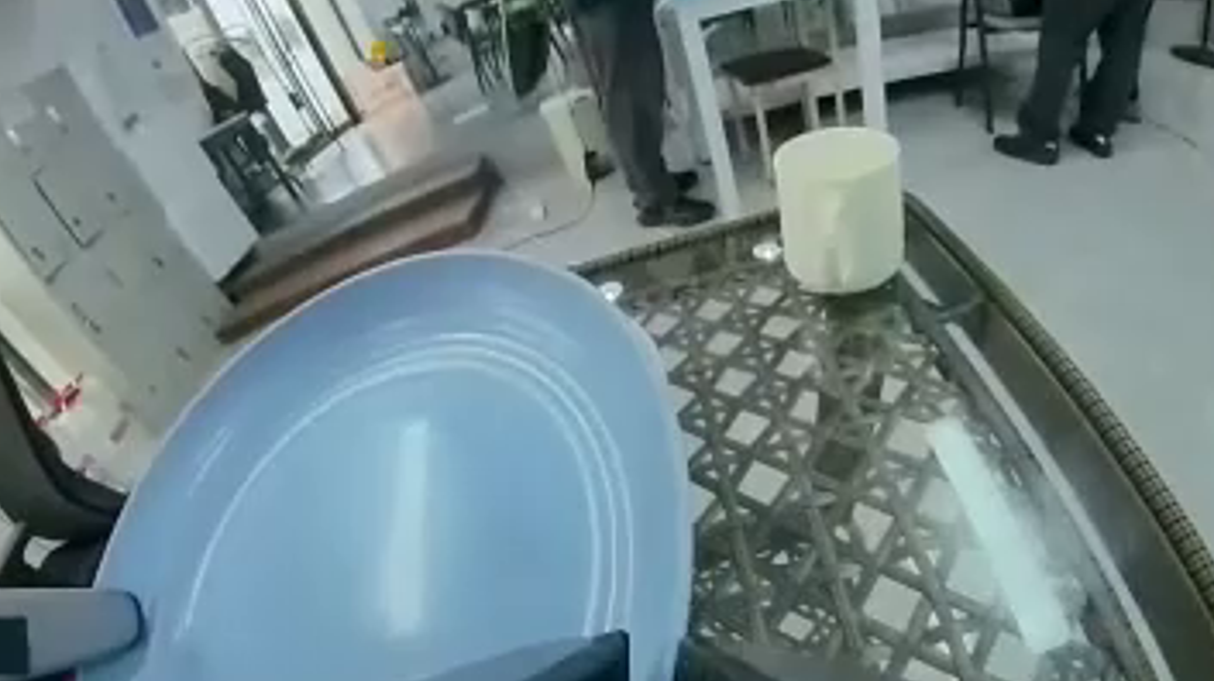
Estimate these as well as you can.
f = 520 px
What's the distance between the blue plate near 390,503 and the cup near 840,211? Answer in centimeters. A rough figure will do.
28
5 centimeters of clearance, enough for the cup near 840,211?
Nope.
For the blue plate near 390,503 and the cup near 840,211, which is farther from the camera?
cup
